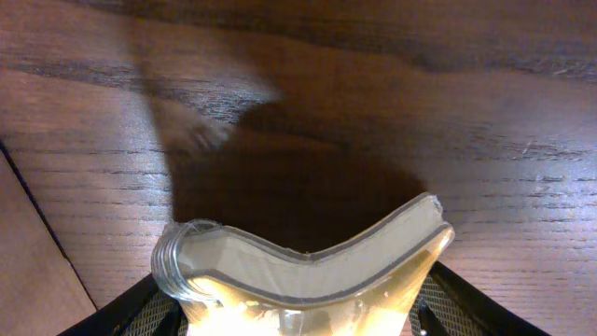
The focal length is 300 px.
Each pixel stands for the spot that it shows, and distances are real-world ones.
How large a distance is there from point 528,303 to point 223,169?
0.410ft

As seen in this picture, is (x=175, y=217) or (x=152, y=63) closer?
(x=152, y=63)

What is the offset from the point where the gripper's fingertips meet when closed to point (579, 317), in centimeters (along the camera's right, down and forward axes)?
(11.4, 2.6, 2.6)

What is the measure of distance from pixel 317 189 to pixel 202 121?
0.034 metres

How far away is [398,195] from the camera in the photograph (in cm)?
8.2

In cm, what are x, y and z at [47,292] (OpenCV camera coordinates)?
(-7.3, 3.7, 8.8)

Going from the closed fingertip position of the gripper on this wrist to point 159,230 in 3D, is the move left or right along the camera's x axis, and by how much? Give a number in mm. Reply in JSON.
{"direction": "left", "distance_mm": 40}

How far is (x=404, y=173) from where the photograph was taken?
3.04 inches

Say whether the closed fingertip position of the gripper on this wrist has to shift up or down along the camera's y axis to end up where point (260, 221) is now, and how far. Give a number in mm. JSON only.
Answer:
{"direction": "up", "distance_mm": 19}

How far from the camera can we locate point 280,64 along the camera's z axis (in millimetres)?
61

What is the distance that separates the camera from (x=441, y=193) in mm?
82

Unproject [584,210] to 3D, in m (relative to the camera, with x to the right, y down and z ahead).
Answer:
(0.082, 0.012, 0.086)

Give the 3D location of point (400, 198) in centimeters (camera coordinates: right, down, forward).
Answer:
(2.9, 0.9, 8.2)

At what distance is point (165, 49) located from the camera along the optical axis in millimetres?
59

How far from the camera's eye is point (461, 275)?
10.3 cm

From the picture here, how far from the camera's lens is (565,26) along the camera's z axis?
57 mm

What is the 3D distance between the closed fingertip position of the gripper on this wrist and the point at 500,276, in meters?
0.072

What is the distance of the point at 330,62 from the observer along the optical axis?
0.061m

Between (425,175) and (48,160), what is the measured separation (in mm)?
95

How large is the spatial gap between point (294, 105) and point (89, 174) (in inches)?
2.20

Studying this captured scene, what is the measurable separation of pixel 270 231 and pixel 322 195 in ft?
0.067

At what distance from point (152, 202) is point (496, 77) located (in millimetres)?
88

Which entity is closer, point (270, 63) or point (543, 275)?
point (270, 63)

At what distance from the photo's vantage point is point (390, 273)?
72 millimetres
